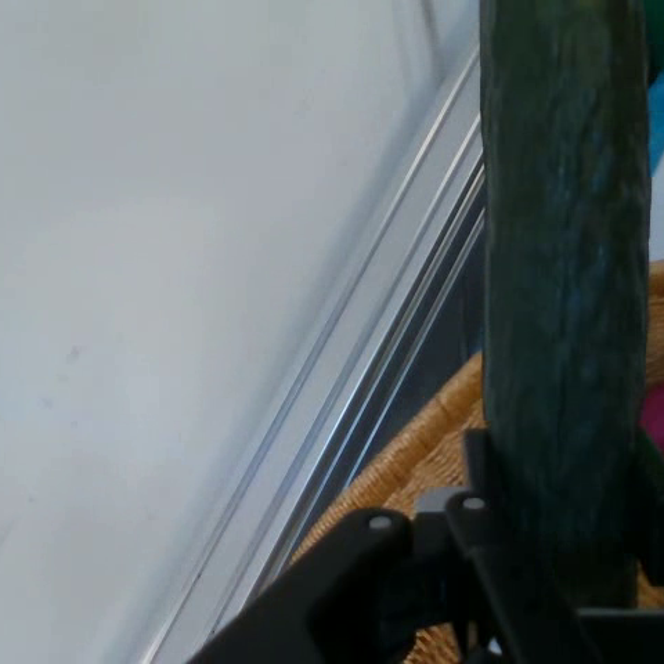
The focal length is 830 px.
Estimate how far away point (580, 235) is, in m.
0.148
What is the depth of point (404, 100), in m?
0.623
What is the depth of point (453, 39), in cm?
64.1
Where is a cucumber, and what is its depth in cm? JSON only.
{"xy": [563, 103], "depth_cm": 14.4}
